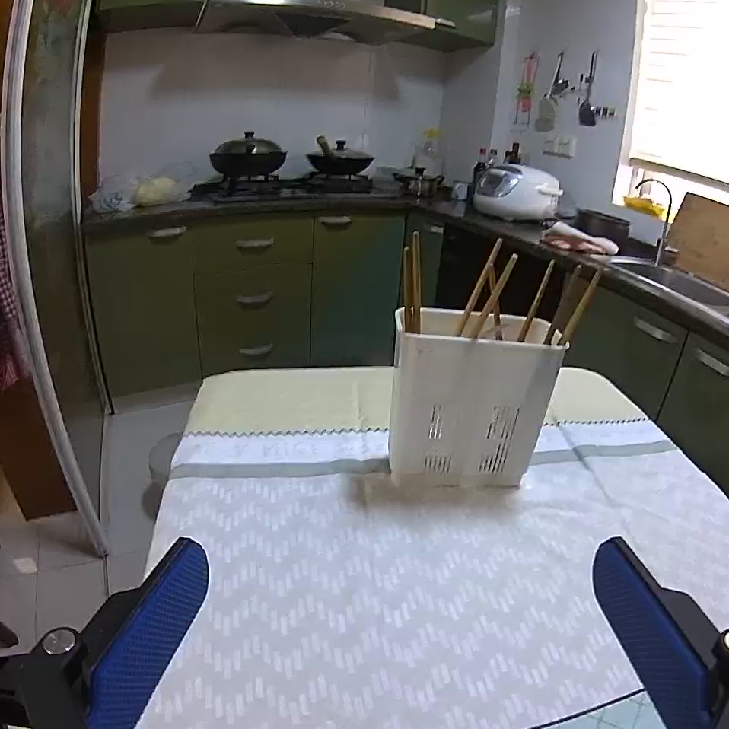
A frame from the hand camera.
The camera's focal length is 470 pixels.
Check this for me: is the white holder at pixel (475, 402) narrower than 0.055 m?

No.

hey, quick one: which side does the white holder at pixel (475, 402) need to scoot toward to be centred horizontally in the picture?

Left.

